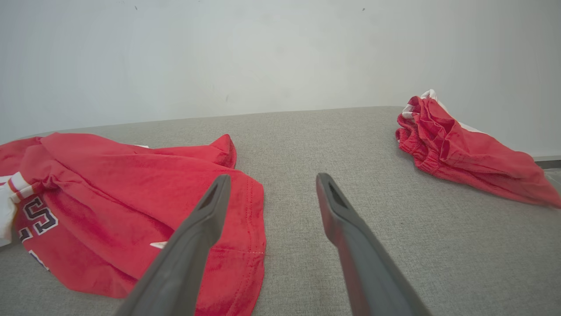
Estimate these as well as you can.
(1) Estimate the distance that separates the red garment at pixel <131, 192> and the bunched garment at pixel <456, 144>. Use cm. Digits only.
Solution: 35.4
(2) From the camera's viewpoint, is the red garment at pixel <131, 192> closer in than the point at <287, 66>? Reply YES or NO.
Solution: YES
(3) does the bunched garment at pixel <456, 144> exceed 50 centimetres in distance from the camera
Reply YES or NO.
Solution: NO
